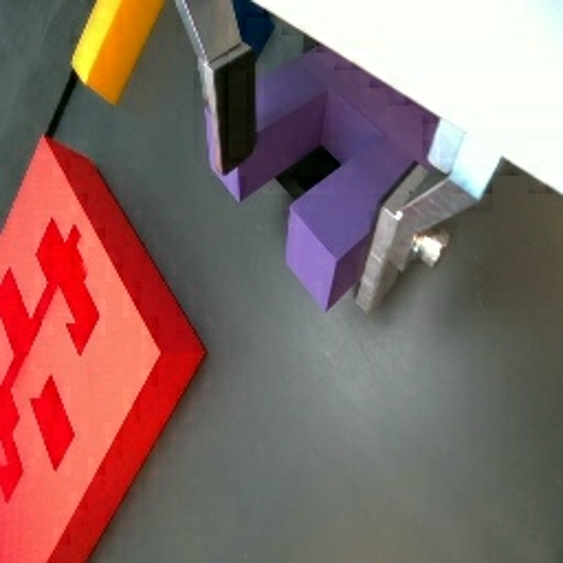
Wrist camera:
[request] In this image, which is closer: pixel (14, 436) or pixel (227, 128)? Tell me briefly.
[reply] It's pixel (227, 128).
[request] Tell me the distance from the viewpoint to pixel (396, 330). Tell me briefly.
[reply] The depth is 219 millimetres.
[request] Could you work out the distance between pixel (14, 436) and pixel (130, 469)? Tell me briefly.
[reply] It comes to 116 millimetres.
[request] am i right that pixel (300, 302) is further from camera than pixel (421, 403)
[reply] yes
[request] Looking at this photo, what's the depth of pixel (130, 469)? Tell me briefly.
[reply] Approximately 293 millimetres.
